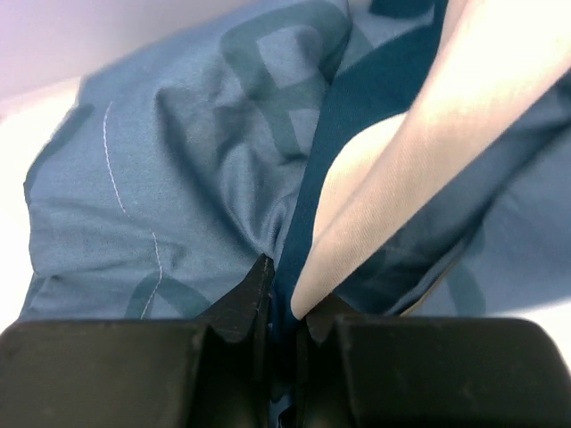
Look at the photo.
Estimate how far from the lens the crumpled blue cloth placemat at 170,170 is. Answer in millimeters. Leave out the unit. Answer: 149
